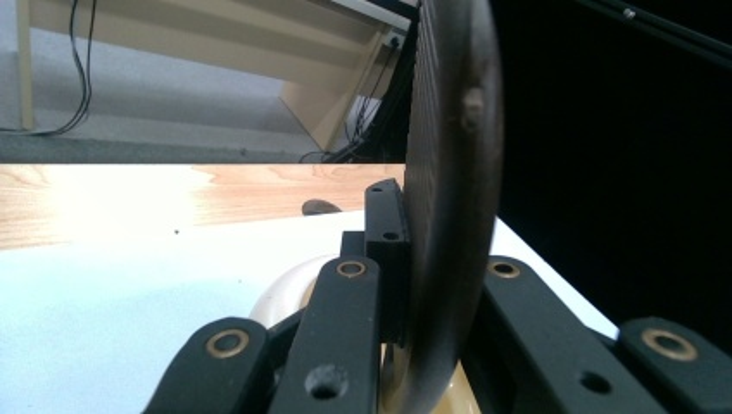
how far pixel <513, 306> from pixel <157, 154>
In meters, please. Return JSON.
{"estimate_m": 1.53}
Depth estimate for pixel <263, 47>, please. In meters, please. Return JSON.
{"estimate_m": 1.41}
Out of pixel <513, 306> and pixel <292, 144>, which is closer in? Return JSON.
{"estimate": "pixel <513, 306>"}
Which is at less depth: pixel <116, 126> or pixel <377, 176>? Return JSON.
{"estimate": "pixel <377, 176>"}
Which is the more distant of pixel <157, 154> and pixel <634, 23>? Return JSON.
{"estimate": "pixel <157, 154>"}
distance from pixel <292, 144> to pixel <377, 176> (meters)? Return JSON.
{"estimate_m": 1.41}
